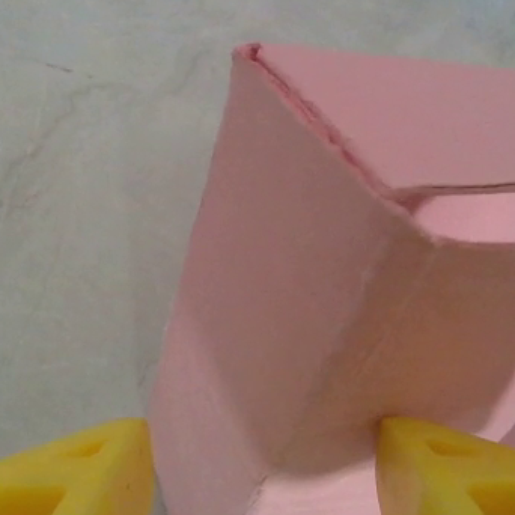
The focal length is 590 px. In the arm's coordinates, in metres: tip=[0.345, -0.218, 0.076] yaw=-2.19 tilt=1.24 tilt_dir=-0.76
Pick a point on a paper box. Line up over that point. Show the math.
Paper box: pixel (313, 286)
Spot straight below the gripper: (264, 450)
Error right in the image ≈ -0.006 m (as if seen from straight overhead; perspective puts the point's pixel right of the landing spot)
Error up in the image ≈ 0.008 m
Image right, in the arm's axes = (cos(yaw), sin(yaw)) = (cos(-2.19), sin(-2.19)) = (-0.580, -0.814)
Image up, in the arm's axes = (-sin(yaw), cos(yaw)) = (0.814, -0.580)
Move = error right · image right + error up · image up = -0.006 · (-0.580, -0.814) + 0.008 · (0.814, -0.580) = (0.010, 0.000) m
Goal = tip + move = (0.345, -0.218) + (0.010, 0.000) = (0.355, -0.218) m
Distance to move = √(0.010² + 0.000²) = 0.010 m
Lined up before the move (within 0.02 m)? 0.010 < 0.02, so yes
